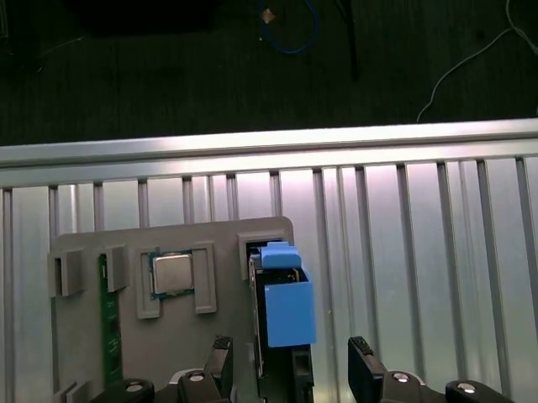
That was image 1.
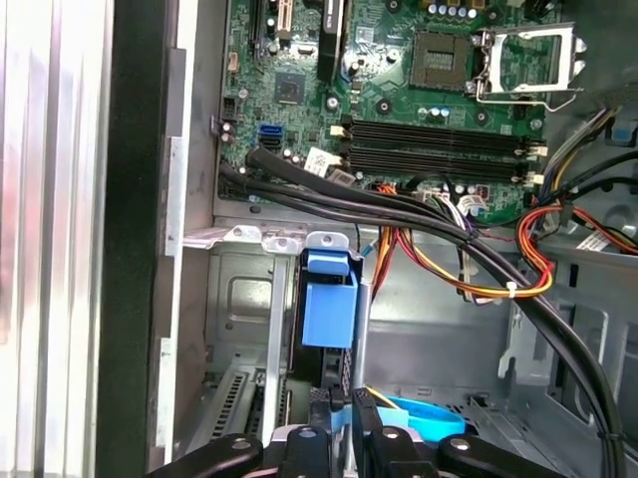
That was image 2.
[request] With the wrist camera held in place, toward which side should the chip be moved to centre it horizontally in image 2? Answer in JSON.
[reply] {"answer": "left"}
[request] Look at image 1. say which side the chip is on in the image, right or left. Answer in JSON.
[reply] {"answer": "left"}
